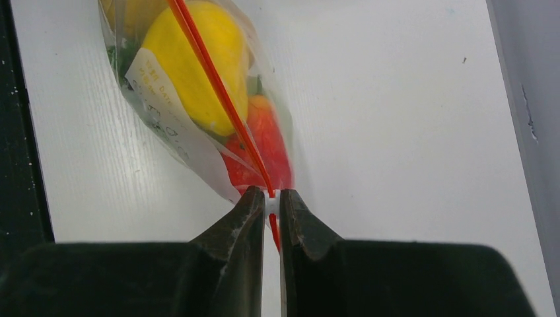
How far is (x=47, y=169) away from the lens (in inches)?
13.19

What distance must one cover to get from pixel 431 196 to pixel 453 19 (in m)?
0.29

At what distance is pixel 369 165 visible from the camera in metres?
0.42

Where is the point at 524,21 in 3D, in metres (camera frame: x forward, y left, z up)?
(0.470, -0.411, 0.226)

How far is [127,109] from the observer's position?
0.36 meters

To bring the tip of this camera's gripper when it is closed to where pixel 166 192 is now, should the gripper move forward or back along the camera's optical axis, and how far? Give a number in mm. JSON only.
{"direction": "forward", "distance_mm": 210}

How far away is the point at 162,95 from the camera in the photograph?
6.91 inches

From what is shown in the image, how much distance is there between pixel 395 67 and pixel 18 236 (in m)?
0.54

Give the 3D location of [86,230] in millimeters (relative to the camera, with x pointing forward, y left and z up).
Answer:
(339, 230, -89)

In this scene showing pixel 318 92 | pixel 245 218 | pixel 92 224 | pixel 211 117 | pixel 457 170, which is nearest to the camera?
pixel 245 218

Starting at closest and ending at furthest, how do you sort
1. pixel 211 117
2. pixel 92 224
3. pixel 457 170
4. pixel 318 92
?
pixel 211 117, pixel 92 224, pixel 318 92, pixel 457 170

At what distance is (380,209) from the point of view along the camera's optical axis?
419 mm

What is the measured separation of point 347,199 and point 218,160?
27.8 cm

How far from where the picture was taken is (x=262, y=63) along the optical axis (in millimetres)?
395

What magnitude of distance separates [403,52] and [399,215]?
25.2 centimetres

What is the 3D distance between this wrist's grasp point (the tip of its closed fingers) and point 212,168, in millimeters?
50

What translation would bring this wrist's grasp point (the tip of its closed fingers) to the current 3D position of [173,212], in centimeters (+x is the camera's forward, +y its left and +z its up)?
(21.1, 13.0, -5.2)

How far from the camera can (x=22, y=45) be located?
33.7cm

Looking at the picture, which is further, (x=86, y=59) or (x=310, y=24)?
(x=310, y=24)

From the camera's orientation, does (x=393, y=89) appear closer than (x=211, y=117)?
No

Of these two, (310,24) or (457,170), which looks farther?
(457,170)

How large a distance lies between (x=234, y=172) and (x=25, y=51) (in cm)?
34.9

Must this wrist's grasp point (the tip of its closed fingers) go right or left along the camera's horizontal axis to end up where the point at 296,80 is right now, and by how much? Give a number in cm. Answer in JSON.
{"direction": "right", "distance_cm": 2.9}

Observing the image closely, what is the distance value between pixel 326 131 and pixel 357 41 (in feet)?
0.48

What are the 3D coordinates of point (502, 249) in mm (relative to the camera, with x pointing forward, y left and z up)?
(459, -366, -151)

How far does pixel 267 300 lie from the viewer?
0.38m

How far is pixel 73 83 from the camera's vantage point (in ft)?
1.13
